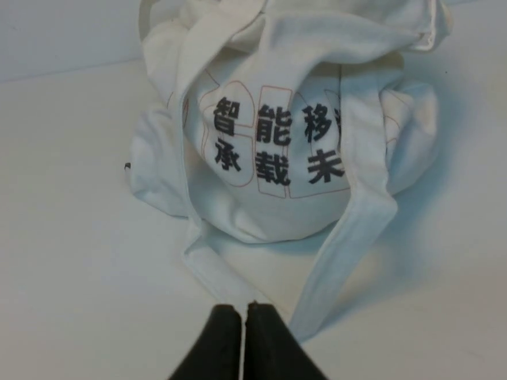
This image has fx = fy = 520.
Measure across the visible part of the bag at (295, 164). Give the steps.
Actual size ~ 18.8 cm
Edge pixels: (131, 153), (421, 173)
Size in pixels = sqrt((421 - 131)**2 + (173 - 153)**2) = 291 px
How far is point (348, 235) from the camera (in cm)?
25.9
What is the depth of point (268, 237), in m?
0.324
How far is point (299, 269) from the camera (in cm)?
31.8
